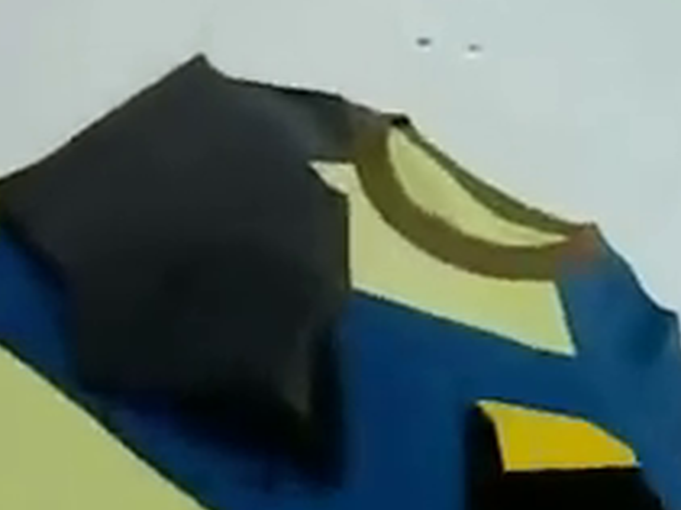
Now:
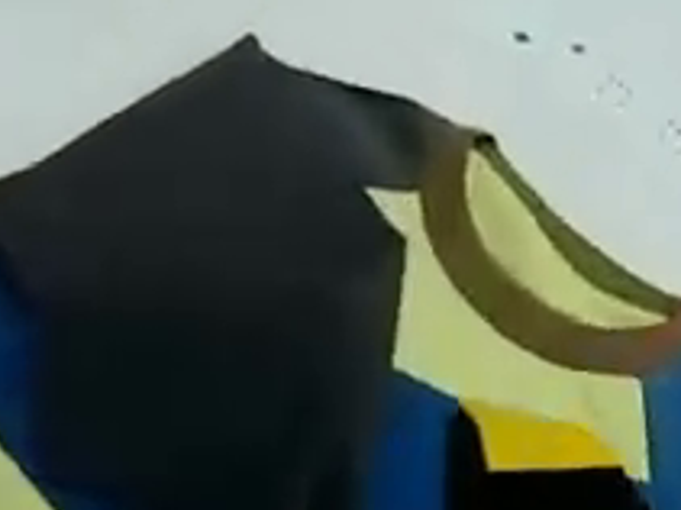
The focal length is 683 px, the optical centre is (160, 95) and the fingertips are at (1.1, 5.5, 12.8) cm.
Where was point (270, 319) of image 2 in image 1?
[249, 260]
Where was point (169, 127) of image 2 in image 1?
[142, 128]
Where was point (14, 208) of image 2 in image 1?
[28, 195]
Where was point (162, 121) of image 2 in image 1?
[137, 123]
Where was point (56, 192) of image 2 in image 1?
[60, 181]
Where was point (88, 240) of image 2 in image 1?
[94, 214]
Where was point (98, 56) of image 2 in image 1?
[66, 76]
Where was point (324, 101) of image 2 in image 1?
[265, 101]
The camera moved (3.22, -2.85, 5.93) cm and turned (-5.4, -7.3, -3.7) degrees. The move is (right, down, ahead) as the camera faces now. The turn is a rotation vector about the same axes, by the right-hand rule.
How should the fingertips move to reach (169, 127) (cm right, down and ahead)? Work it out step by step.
Same point in image 1: (142, 128)
Lens distortion: small
Corrected for the turn = (142, 128) rotated by (5.4, 7.3, 3.7) degrees = (229, 65)
Parallax in y = 65 - 127 = -62 px
Pixels from centre = 65 - 95 = -30 px
Depth = (focal length · move down - pixels from centre · move ahead) / parallax = (683 · (-2.85) - (-30) · 5.93) / (-62) = (-1946.55 - (-177.9)) / (-62) = -1768.65 / (-62) = 28.5 cm
Right of the camera = (x - centre x) · depth / focal length = (169 - 160) · 28.5 / 683 = 0.4 cm
Down from the camera = (y - centre y) · depth / focal length = (127 - 95) · 28.5 / 683 = 1.3 cm
Offset = (right, down, depth) - fingertips = (0.4, 1.3, 28.5) - (1.1, 5.5, 12.8) = (-0.7, -4.2, 15.7) cm
If I closed now, would that point be between the fingertips? no
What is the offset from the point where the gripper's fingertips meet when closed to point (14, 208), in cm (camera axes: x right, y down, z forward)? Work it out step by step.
Same point in image 1: (28, 195)
Lens distortion: small
Corrected for the turn = (28, 195) rotated by (5.4, 7.3, 3.7) degrees = (113, 123)
Parallax in x = 113 - 14 = 99 px
Pixels from centre = 113 - 160 = -47 px
Depth = (focal length · move right - pixels from centre · move ahead) / parallax = (683 · 3.22 - (-47) · 5.93) / 99 = (2199.26 - (-278.71)) / 99 = 2477.97 / 99 = 25.0 cm
Right of the camera ≈ -5.5 cm
Down from the camera ≈ 4.3 cm
Offset = (right, down, depth) - fingertips = (-5.5, 4.3, 25.0) - (1.1, 5.5, 12.8) = (-6.6, -1.2, 12.2) cm
If I closed now, would that point be between the fingertips? no
